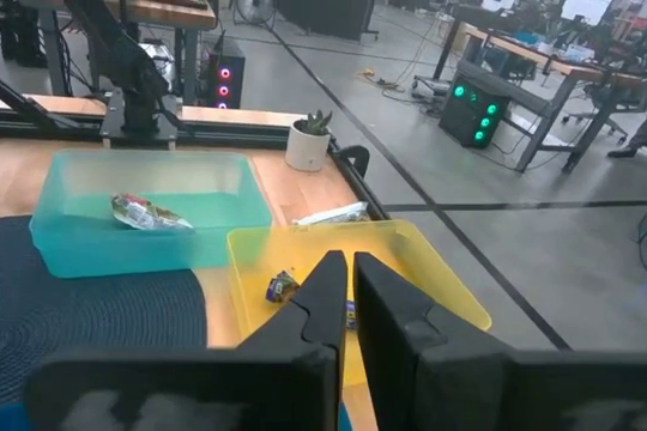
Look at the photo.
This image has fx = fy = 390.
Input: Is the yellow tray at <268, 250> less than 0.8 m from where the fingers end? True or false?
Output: True
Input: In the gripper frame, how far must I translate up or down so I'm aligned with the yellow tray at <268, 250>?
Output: 0.157 m down
